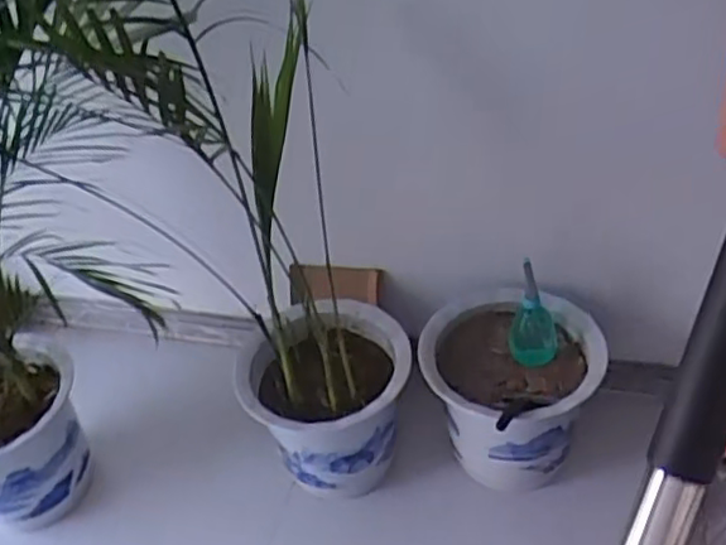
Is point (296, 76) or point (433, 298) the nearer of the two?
point (296, 76)

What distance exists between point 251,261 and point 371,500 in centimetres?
61.2

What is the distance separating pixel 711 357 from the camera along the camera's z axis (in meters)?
0.33

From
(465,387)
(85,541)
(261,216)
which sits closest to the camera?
(261,216)

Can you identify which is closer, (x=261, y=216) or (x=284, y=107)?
(x=261, y=216)

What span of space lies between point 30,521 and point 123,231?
690 millimetres

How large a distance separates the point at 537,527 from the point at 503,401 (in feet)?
1.21

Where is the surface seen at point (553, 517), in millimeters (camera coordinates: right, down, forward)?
(393, 507, 1606)

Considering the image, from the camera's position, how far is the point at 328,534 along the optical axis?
5.196ft

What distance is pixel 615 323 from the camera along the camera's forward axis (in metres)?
1.81

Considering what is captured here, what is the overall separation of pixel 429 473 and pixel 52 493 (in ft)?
2.57

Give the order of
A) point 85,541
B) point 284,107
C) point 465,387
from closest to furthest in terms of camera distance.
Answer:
point 284,107 < point 465,387 < point 85,541

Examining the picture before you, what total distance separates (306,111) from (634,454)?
3.233 feet

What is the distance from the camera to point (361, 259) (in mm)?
1752

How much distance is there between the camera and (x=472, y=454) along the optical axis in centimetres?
158.8

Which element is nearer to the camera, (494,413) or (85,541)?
(494,413)

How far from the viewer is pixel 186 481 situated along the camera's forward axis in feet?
5.87

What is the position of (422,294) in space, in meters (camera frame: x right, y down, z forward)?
(0.146, 0.054, 1.901)

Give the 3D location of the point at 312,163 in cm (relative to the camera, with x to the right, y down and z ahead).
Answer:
(-9.6, -20.7, 146.2)

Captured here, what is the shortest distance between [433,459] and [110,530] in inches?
30.88

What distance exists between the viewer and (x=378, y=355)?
1.57 metres

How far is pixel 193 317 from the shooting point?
6.298ft

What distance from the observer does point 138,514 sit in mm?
1786
